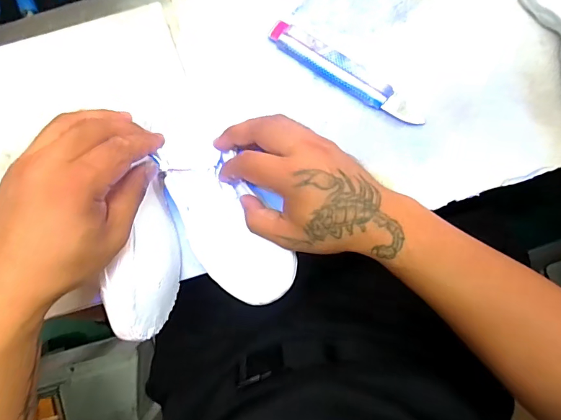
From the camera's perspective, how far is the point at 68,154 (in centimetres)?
26.0

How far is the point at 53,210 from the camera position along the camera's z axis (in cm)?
25.1

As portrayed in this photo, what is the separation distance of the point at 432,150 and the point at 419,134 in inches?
0.78

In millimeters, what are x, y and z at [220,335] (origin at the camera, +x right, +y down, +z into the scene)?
(-66, 138, 467)

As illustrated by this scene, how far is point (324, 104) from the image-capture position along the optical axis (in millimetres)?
382

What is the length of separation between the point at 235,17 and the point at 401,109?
184mm

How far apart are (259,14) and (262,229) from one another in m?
0.21

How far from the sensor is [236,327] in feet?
1.52

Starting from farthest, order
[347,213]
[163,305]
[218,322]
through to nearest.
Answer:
[218,322], [163,305], [347,213]

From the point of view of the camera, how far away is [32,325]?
0.892ft

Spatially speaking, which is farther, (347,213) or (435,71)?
(435,71)

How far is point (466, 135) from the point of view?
0.37m

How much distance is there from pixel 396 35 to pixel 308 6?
0.09 meters

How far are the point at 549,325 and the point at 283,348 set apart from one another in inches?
9.92

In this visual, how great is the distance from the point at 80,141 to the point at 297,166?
0.15 m

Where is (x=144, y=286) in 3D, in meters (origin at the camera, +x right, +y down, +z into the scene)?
(-0.109, 0.061, 0.339)

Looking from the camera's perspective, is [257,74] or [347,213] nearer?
[347,213]

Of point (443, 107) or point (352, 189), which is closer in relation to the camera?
point (352, 189)

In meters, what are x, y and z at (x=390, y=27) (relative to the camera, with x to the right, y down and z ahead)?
(0.107, -0.177, 0.372)

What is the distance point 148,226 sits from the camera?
350mm

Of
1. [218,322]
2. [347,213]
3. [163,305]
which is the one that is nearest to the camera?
[347,213]

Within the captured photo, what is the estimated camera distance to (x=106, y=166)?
267mm

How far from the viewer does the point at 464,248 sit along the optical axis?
1.009 ft
